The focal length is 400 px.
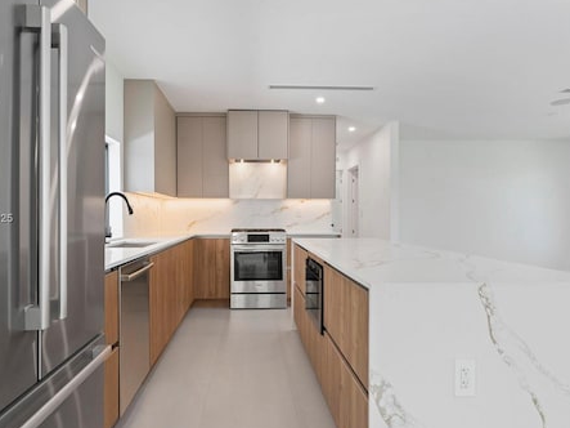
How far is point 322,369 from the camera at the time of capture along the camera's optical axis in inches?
90.8

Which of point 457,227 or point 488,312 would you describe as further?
point 457,227

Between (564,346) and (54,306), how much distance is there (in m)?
1.54

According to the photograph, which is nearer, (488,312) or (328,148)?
(488,312)

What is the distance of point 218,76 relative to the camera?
3926mm

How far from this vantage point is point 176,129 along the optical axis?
17.2 ft

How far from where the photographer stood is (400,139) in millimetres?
7226

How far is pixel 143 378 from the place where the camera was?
7.61 ft

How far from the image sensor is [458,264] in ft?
5.74

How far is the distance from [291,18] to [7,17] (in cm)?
234

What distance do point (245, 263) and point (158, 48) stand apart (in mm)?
2581

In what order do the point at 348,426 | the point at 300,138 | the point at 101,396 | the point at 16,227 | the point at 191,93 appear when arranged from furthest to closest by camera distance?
the point at 300,138, the point at 191,93, the point at 348,426, the point at 101,396, the point at 16,227

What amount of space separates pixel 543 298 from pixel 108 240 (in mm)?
3116

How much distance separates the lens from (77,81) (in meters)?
1.05

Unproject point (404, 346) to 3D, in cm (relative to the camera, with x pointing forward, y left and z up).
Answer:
(133, -39, -44)

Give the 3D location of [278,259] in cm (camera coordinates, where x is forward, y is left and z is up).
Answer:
(490, 9, -56)

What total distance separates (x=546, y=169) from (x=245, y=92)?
19.6ft

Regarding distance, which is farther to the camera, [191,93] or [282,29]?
[191,93]

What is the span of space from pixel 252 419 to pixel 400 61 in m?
3.14

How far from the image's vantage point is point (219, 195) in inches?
209

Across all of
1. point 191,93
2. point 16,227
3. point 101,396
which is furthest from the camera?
point 191,93

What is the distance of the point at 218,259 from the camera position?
4.97 meters

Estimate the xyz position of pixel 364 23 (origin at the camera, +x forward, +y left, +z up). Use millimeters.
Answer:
(2907, -562, 1360)
